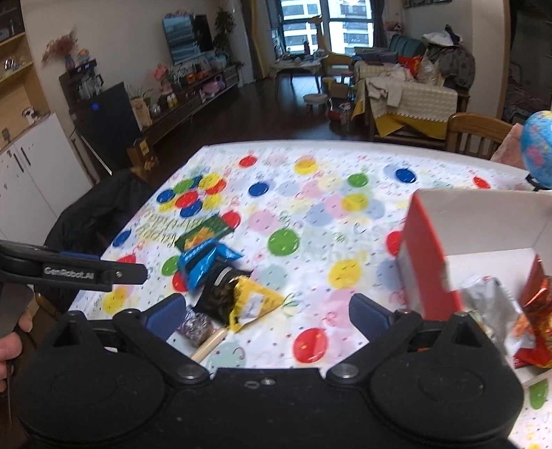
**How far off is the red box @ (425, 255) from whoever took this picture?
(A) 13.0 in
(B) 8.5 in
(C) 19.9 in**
B

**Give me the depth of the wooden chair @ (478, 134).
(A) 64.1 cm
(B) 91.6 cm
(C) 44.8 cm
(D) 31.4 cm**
A

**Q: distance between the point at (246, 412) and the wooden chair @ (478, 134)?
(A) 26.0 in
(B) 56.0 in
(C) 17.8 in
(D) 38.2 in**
D

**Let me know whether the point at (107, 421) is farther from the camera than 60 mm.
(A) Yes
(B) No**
B

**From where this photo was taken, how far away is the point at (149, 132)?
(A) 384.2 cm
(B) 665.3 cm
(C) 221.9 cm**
C

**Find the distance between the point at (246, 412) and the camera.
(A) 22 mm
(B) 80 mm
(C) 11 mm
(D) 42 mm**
D

